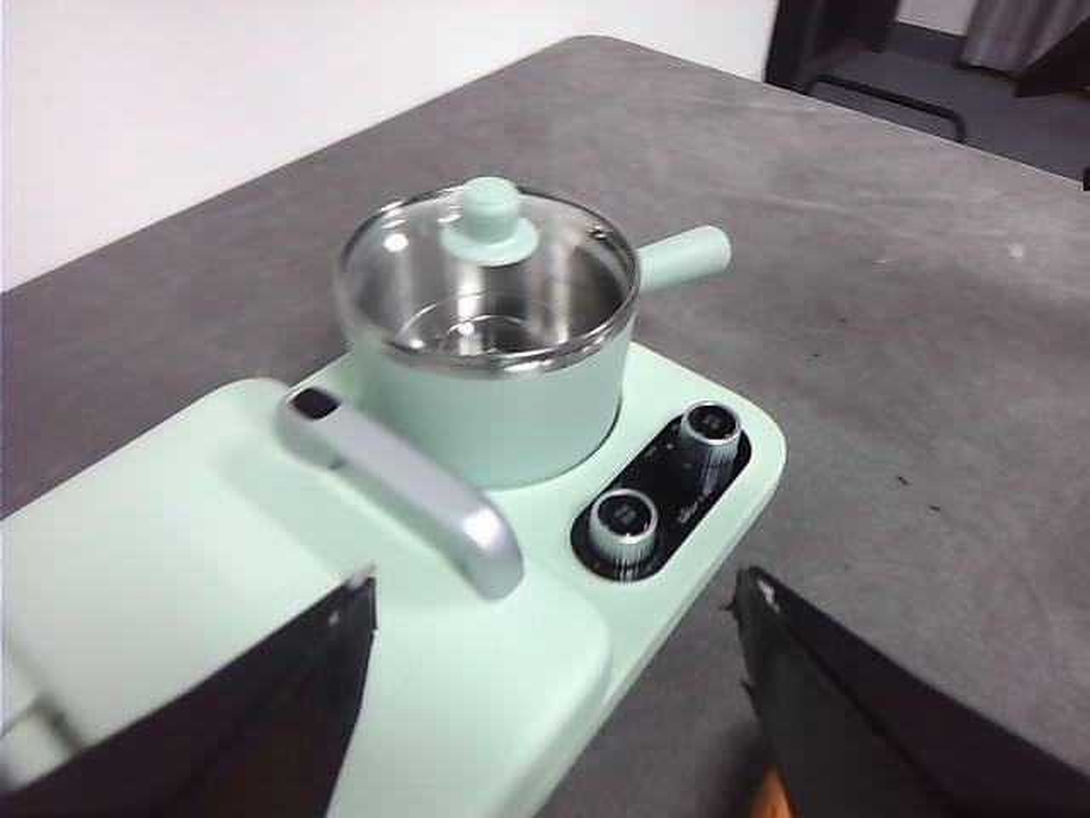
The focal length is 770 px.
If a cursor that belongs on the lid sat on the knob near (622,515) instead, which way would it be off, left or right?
right
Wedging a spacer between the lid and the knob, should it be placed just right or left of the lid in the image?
right
